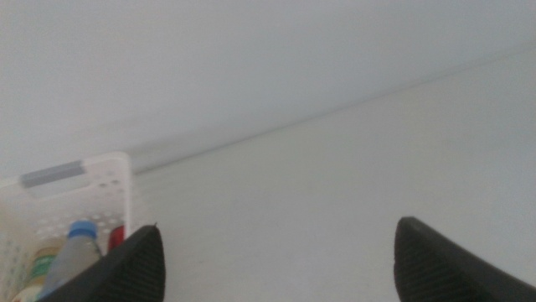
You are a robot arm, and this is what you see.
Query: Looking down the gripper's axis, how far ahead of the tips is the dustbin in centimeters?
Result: 33 centimeters
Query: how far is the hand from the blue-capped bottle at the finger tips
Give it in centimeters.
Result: 40 centimeters
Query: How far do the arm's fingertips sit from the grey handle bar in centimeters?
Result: 42 centimeters
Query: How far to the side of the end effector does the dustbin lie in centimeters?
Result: 20 centimeters left
